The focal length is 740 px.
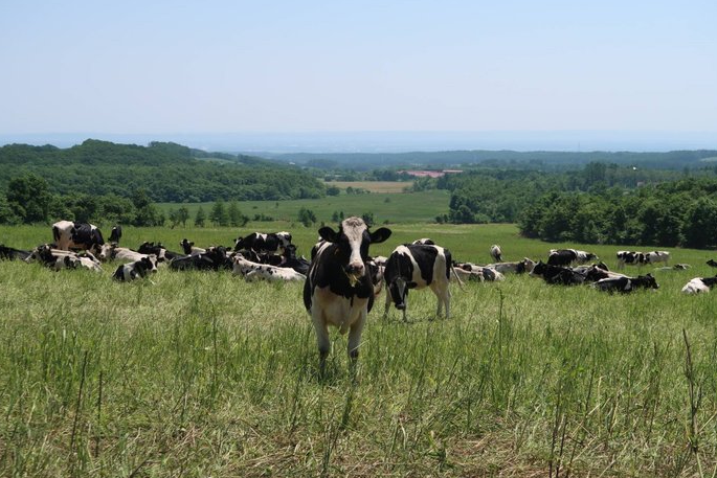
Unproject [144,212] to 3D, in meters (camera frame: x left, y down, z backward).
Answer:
(19.94, -2.44, -69.30)

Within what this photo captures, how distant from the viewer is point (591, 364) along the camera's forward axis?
759cm

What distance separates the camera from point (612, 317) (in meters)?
14.8

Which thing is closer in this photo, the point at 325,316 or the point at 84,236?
the point at 325,316

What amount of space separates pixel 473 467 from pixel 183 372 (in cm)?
281

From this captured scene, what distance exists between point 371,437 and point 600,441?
1.72 meters

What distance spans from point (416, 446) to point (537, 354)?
3777 millimetres

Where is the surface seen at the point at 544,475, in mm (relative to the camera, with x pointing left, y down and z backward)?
(-1273, 1617, -5061)

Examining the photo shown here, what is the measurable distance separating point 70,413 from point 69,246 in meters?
19.6

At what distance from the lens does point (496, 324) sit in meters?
11.4

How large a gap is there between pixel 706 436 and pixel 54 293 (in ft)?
37.7

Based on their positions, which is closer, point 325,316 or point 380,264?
point 325,316

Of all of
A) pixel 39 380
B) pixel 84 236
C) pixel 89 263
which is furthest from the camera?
pixel 84 236

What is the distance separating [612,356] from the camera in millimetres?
8500

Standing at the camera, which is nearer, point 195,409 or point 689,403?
point 195,409

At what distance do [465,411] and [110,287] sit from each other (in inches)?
432

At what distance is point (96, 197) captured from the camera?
235 ft

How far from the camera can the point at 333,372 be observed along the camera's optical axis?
298 inches

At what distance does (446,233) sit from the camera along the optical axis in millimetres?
74795

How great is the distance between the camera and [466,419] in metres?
5.93

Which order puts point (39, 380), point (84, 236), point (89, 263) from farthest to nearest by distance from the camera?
1. point (84, 236)
2. point (89, 263)
3. point (39, 380)

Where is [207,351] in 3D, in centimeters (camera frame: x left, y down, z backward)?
(154, 116, -758)

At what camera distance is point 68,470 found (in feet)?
14.8
